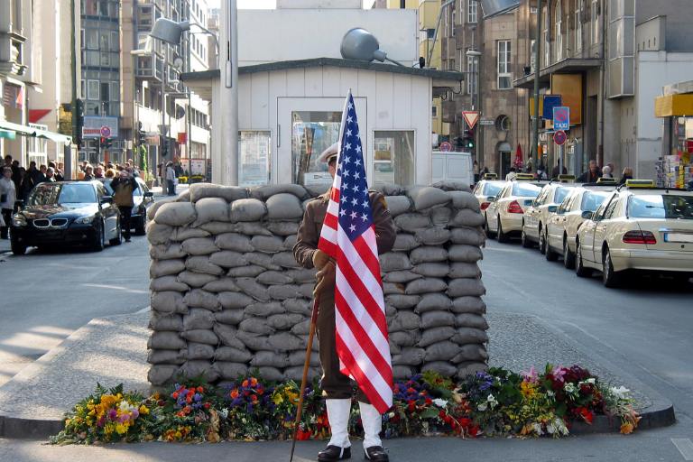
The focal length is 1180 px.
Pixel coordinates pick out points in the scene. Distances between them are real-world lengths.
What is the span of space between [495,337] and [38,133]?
2292 centimetres

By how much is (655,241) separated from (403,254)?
9586 millimetres

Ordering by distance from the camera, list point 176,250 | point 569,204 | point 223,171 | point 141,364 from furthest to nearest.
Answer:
point 569,204
point 223,171
point 141,364
point 176,250

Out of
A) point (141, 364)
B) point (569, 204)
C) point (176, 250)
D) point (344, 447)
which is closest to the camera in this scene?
point (344, 447)

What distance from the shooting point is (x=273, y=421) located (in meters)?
7.81

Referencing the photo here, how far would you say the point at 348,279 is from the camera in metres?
6.87

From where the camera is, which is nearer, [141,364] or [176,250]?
[176,250]

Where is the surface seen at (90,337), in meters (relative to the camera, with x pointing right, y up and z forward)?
(-2.51, -1.04, 11.62)

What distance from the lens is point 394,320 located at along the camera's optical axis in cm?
847

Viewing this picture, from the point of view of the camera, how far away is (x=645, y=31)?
4112 cm

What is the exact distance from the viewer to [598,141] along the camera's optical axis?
45.1 meters

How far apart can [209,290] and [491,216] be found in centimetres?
2355

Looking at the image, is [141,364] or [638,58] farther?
[638,58]

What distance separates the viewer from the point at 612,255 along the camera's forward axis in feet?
58.3

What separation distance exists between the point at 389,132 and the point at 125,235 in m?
16.9

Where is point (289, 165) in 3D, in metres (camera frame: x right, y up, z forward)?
(-0.68, 0.77, 14.00)

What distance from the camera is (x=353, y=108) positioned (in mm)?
6957

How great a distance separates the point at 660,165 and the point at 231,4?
21185 mm

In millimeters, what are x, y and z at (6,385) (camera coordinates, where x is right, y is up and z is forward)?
(-2590, -1180, 9031)

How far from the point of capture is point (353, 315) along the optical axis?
6863 mm

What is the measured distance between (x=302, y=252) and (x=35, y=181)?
86.0ft

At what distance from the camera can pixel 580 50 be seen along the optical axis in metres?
48.1
